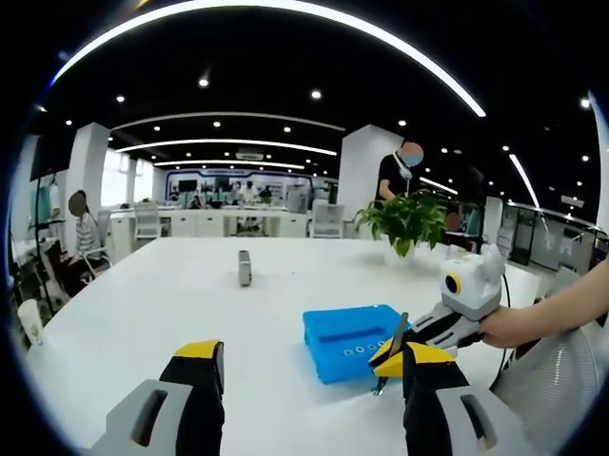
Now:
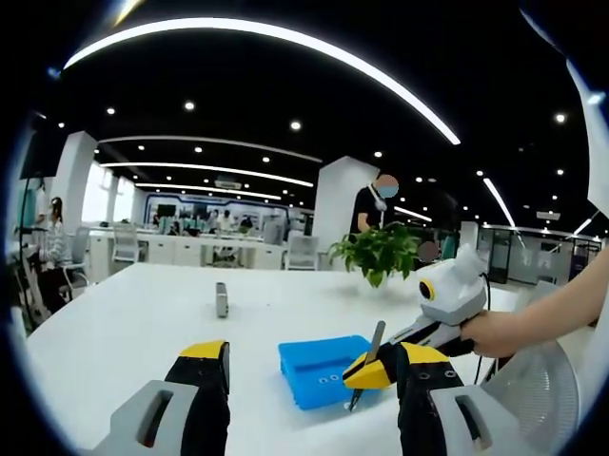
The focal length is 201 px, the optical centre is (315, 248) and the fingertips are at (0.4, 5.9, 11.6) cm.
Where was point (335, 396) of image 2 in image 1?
[360, 370]
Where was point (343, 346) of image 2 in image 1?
[369, 316]
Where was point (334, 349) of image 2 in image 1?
[360, 318]
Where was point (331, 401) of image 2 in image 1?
[355, 375]
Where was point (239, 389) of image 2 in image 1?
[260, 361]
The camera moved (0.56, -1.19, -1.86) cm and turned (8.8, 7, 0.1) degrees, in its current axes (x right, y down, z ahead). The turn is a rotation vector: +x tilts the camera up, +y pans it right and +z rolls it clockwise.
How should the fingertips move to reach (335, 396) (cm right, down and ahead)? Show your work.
Match in image 1: (360, 370)
Lens distortion: too large to triangulate
Depth ~ 22.5 cm
Right of the camera ~ 2.8 cm
Down from the camera ~ 20.8 cm
From the fingertips = (right, down, depth) - fingertips = (2.8, 20.8, 22.5) - (0.4, 5.9, 11.6) = (2.4, 14.9, 10.9) cm
Is that point where the fingertips would close? no
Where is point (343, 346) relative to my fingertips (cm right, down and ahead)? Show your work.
Match in image 1: (369, 316)
Lens distortion: small
Corrected for the turn = (369, 316) rotated by (-8.8, -7, -0.1) degrees = (346, 350)
Disparity in y = 350 - 346 = 4 px, too small to triangulate
Depth ~ 34.7 cm
Right of the camera ~ 5.2 cm
Down from the camera ~ 18.6 cm
From the fingertips = (right, down, depth) - fingertips = (5.2, 18.6, 34.7) - (0.4, 5.9, 11.6) = (4.8, 12.7, 23.1) cm
Is that point where the fingertips would close? no
